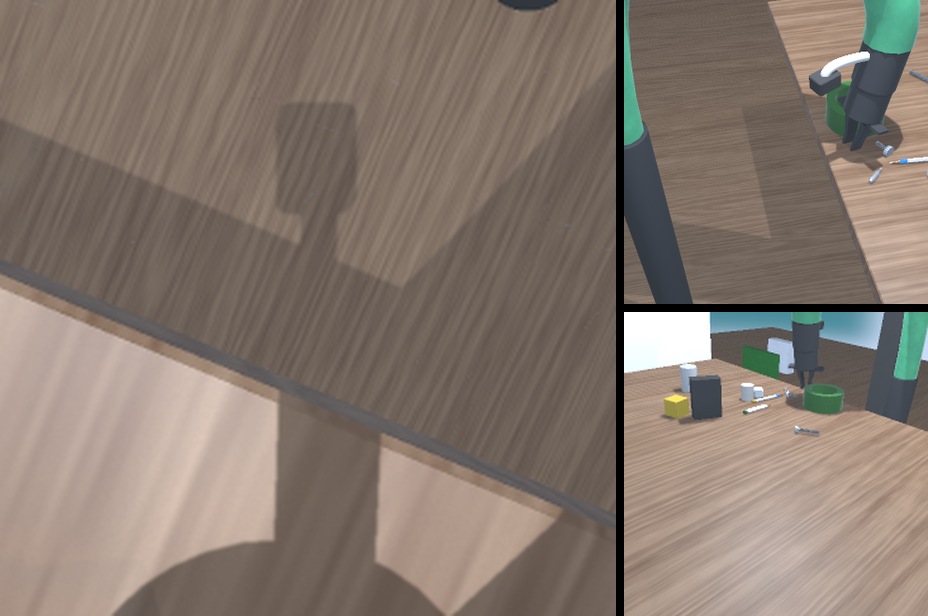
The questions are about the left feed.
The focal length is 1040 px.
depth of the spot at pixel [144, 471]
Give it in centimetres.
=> Around 17.6 centimetres.
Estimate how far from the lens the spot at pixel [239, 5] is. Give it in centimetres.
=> Somewhere near 91.6 centimetres.
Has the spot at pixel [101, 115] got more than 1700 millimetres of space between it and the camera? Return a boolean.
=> False
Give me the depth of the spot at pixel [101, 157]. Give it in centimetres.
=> Its depth is about 91.4 centimetres.
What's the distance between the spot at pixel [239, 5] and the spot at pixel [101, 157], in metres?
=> roughly 0.179 metres
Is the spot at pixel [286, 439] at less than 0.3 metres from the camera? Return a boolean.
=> True
